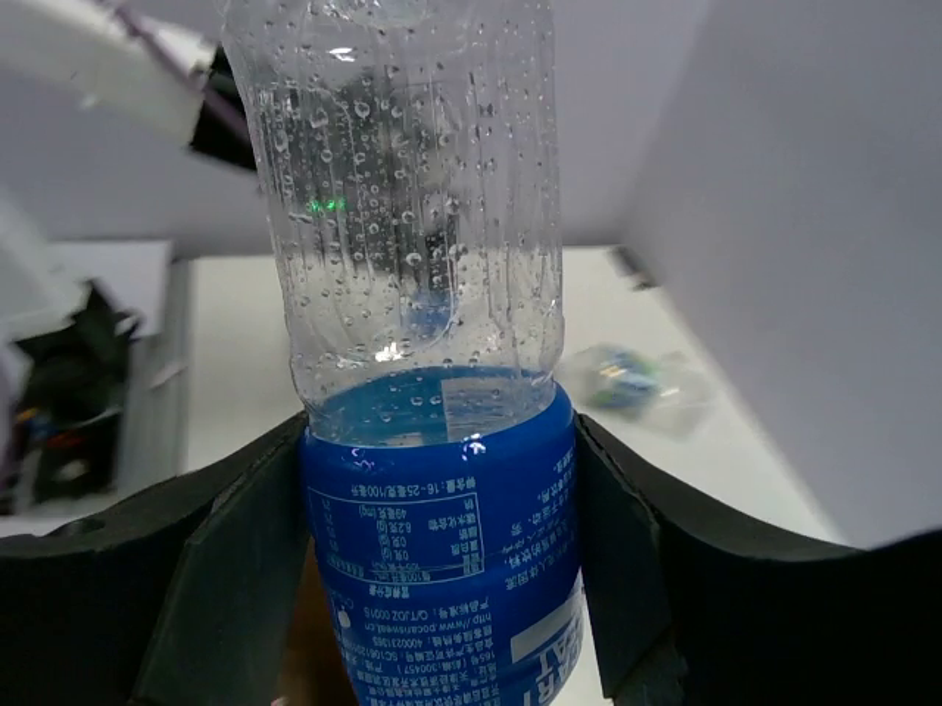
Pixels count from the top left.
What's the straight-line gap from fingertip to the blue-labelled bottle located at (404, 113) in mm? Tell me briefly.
Close to 78 millimetres.
